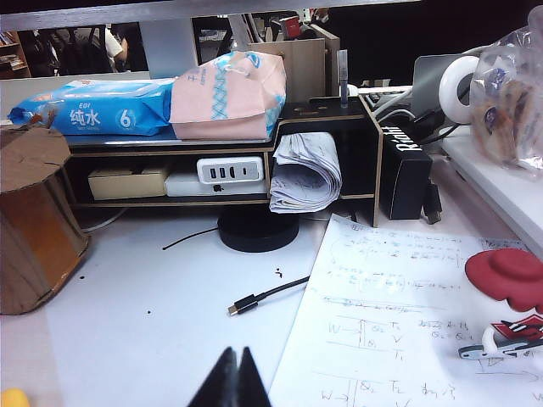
To be level with the red toy, the gripper must still advance 14.4 centimeters.
The red toy is positioned to the gripper's right.
For the paper box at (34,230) versus the written sheet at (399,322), the item nearer the tool tip is the written sheet.
